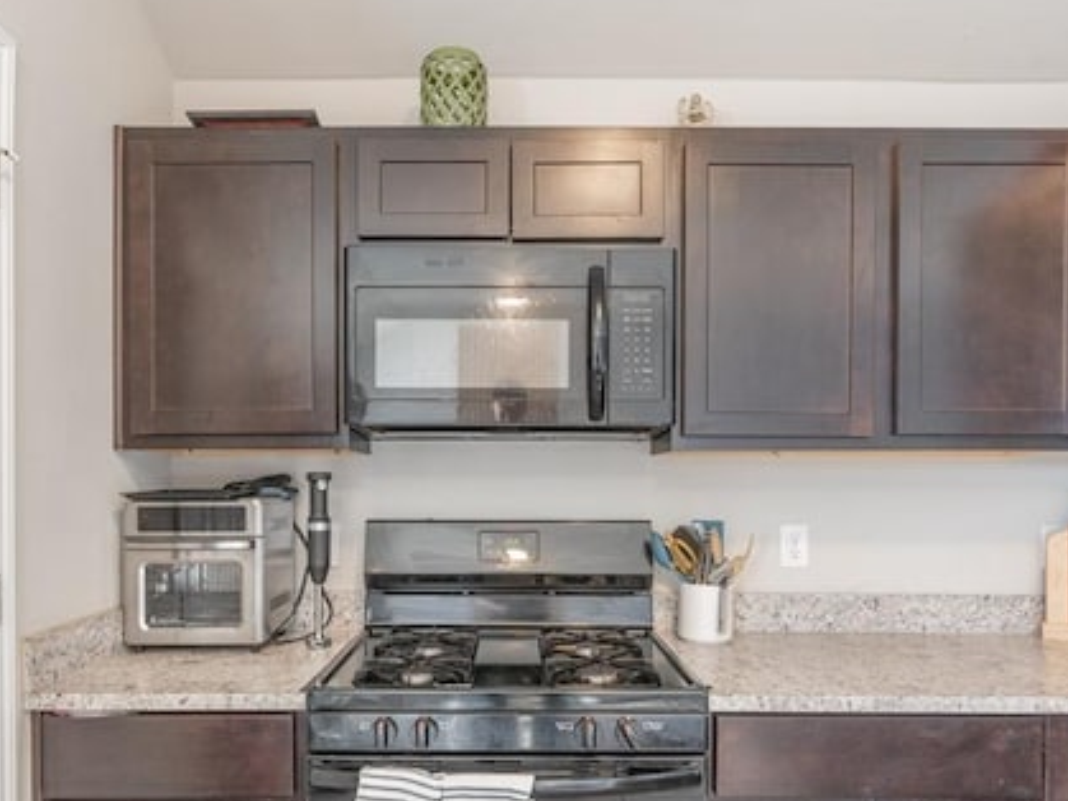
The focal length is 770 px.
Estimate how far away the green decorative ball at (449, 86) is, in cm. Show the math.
Edges: (453, 46), (453, 127)
Real size: about 19.9 cm
Apparent size = 127 - 46 = 81 px
Depth = focal length * real size / apparent size = 770 * 19.9 / 81 = 189.2 cm
